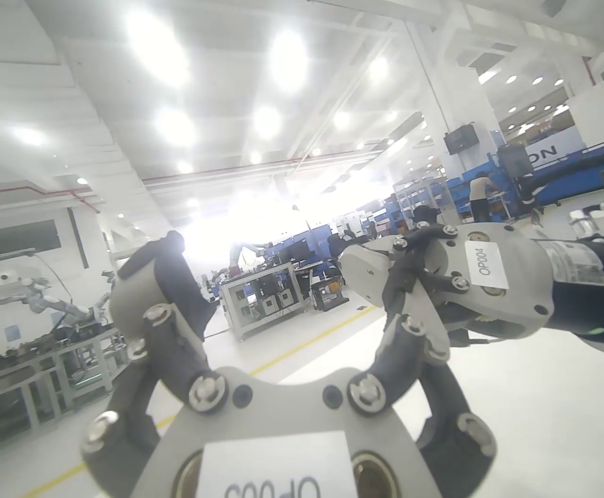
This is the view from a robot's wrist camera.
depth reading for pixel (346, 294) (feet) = 11.9
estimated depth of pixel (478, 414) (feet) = 1.0
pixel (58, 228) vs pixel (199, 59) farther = pixel (58, 228)
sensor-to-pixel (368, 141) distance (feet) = 25.6
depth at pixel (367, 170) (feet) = 25.1
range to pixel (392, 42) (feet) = 18.1
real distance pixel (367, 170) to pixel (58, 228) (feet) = 32.1
